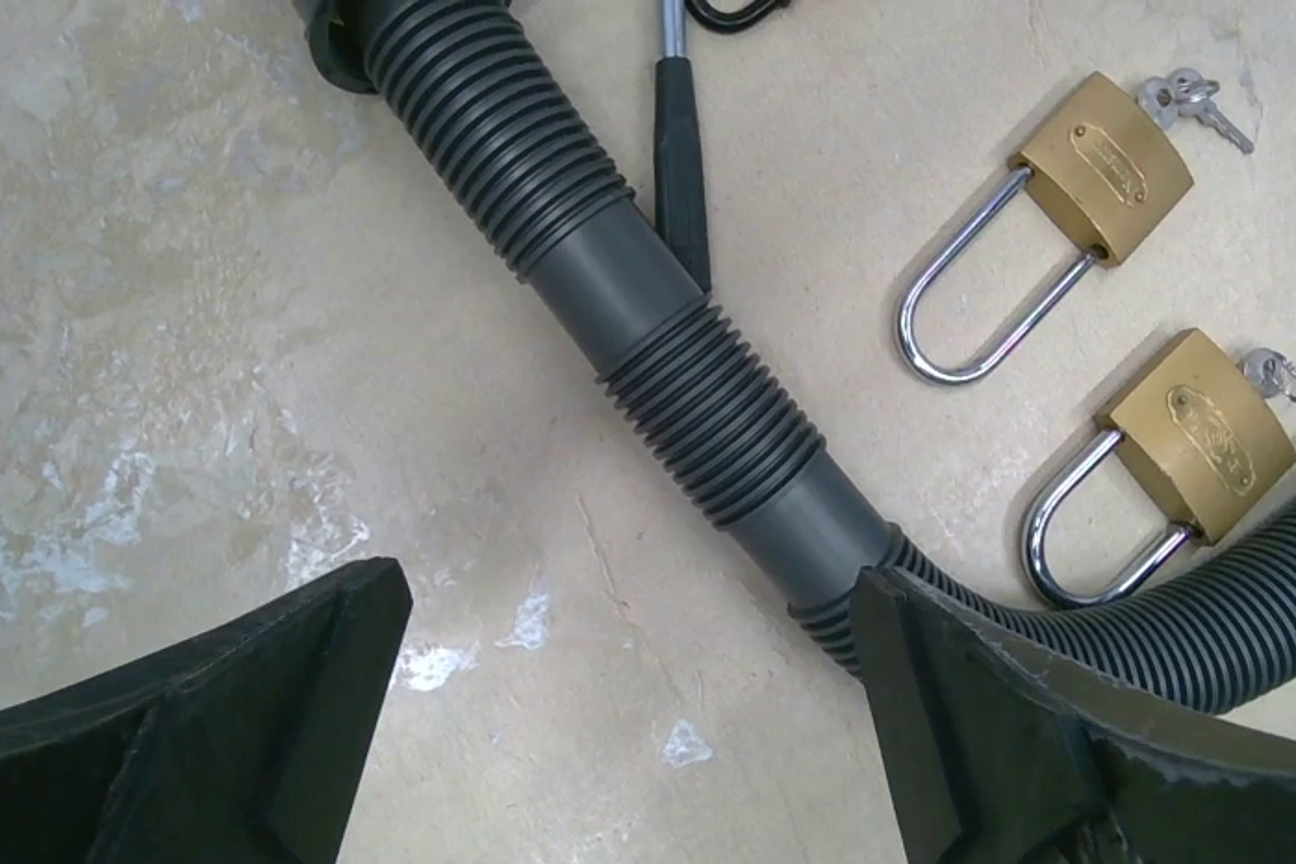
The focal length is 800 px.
Operator: length the brass padlock at (1194, 434) please
Robot: ~111 mm
Operator: Please report the distance between the lens and the brass padlock at (1194, 434).
Robot: ~292 mm
Operator: Judging from the image, how far is the small key at (1276, 379) from the brass padlock at (1194, 434)?
Robot: ~59 mm
Operator: distance from camera to the small key at (1276, 379)?
Robot: ~317 mm
